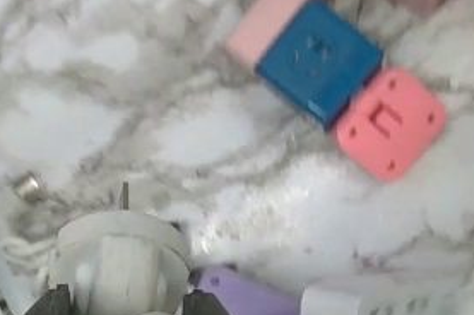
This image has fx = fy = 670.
(1) Would a student be correct in claiming the camera is closer to the white plug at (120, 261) than to the blue plastic cube socket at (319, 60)?
Solution: Yes.
(2) Reading the photo right to left like a line of Arabic text, do you come to the white plug before or after the photo's centre?
Solution: After.
(3) If you trim the photo inward from its right edge, which gets cut off first, the blue plastic cube socket or the white plug?
Solution: The blue plastic cube socket.
(4) Is it true that the blue plastic cube socket is anywhere but the left half of the image?
Solution: Yes.
